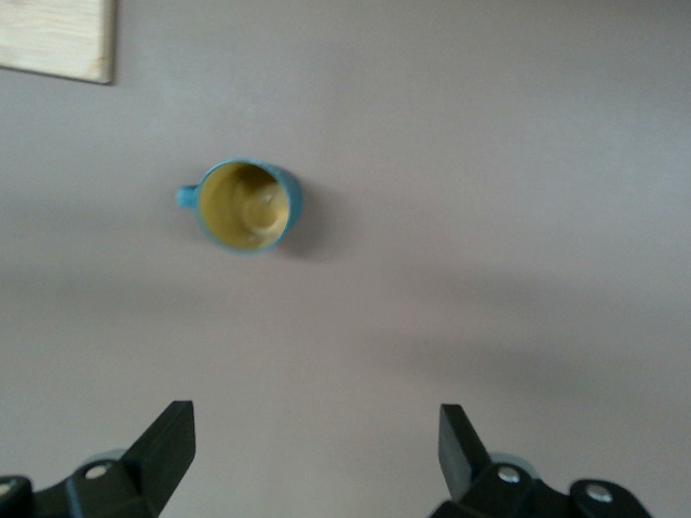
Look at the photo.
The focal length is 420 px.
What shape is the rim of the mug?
round

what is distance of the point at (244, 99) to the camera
43.0 cm.

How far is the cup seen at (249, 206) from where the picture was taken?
45.3 cm.

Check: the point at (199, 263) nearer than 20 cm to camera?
No.

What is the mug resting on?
The mug is resting on a plain greyish surface.

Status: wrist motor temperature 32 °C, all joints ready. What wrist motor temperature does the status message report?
32 °C

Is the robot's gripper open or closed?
The gripper is open, with its two fingers spread apart.

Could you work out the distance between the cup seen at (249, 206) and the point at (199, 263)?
8.9 cm.

